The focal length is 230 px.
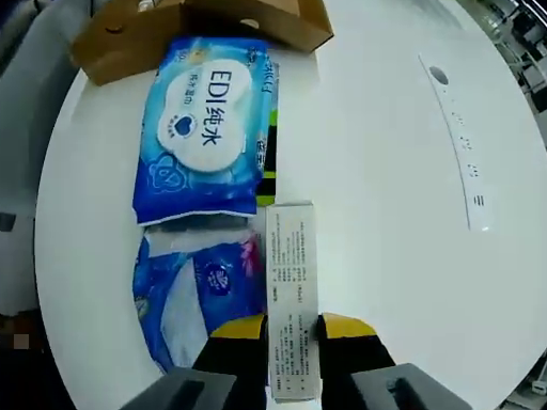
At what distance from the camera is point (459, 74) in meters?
0.26

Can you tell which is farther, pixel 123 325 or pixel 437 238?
pixel 437 238

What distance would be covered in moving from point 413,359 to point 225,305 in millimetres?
216

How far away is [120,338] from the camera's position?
0.16m

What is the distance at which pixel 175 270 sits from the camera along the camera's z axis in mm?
131

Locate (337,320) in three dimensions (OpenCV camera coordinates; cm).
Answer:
(3.0, 5.5, 9.4)

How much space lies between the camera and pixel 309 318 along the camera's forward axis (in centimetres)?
10.3

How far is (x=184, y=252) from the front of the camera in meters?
0.14

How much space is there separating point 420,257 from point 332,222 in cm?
10.5

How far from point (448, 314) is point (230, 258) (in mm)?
250

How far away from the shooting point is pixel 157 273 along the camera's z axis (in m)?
0.13

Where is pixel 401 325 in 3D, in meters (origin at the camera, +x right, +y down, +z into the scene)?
(0.127, 0.121, 0.177)

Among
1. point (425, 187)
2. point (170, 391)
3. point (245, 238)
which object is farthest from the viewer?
point (425, 187)

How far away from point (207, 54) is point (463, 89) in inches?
16.01

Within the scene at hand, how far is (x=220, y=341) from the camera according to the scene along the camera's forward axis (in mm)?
82

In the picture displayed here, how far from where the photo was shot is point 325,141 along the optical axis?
0.680 feet

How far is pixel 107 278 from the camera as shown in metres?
0.17

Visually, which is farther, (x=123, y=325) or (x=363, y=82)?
(x=363, y=82)

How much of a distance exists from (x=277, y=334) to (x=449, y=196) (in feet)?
0.80

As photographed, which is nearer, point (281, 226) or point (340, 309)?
point (281, 226)

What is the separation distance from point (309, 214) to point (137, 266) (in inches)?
5.23

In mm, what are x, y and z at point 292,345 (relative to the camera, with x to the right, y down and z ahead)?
(8, 70, 97)

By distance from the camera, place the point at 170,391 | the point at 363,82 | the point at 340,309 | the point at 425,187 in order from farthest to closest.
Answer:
1. the point at 363,82
2. the point at 425,187
3. the point at 340,309
4. the point at 170,391
